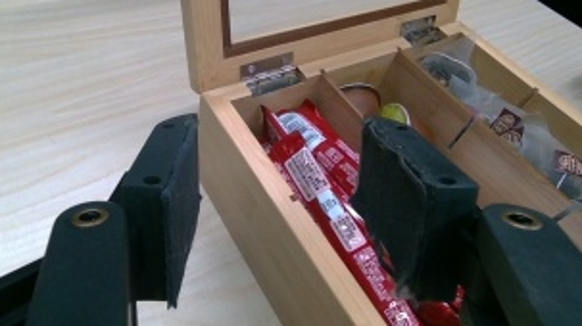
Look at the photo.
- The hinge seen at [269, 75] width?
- 19 mm.
